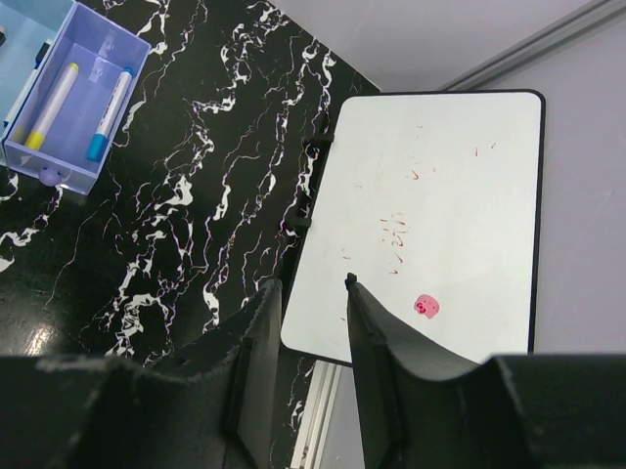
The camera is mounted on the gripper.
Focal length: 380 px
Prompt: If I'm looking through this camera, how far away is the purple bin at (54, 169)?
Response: Somewhere near 0.366 meters.

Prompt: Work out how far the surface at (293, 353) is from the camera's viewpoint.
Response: Estimated at 0.492 meters.

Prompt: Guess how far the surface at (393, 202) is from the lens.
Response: About 0.528 meters from the camera.

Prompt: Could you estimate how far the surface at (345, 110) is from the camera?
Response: It's about 0.619 meters away.

